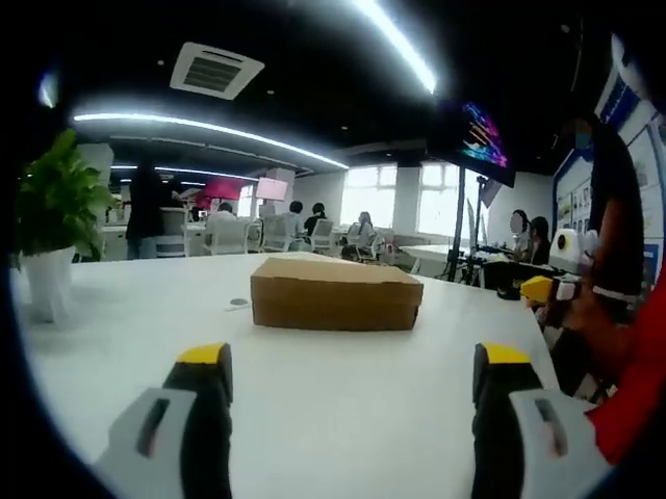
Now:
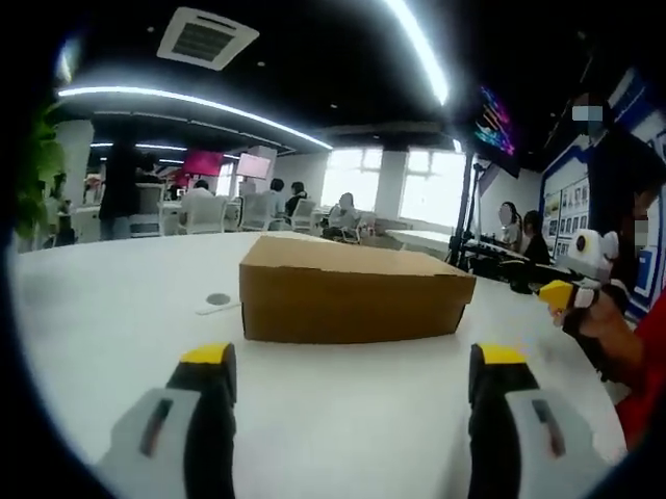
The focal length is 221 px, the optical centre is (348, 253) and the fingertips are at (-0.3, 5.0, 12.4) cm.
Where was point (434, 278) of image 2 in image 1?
[382, 284]
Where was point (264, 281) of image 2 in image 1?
[267, 287]
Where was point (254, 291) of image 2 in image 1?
[262, 296]
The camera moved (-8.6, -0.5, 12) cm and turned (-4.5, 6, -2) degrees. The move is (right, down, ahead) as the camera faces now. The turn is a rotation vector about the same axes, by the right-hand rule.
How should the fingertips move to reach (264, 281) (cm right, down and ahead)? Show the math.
Same point in image 1: (267, 287)
Lens distortion: too large to triangulate
Depth by eye: about 20.4 cm
Right of the camera: about -8.2 cm
Down from the camera: about 2.7 cm
Offset = (right, down, depth) - fingertips = (-8.2, 2.7, 20.4) - (-0.3, 5.0, 12.4) = (-7.9, -2.3, 8.0) cm
Between the fingers? no
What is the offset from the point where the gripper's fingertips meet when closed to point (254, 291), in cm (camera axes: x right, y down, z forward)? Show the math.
Same point in image 1: (262, 296)
Lens distortion: too large to triangulate
Depth by eye: about 20.4 cm
Right of the camera: about -9.4 cm
Down from the camera: about 3.8 cm
Offset = (right, down, depth) - fingertips = (-9.4, 3.8, 20.4) - (-0.3, 5.0, 12.4) = (-9.1, -1.2, 8.0) cm
Between the fingers? no
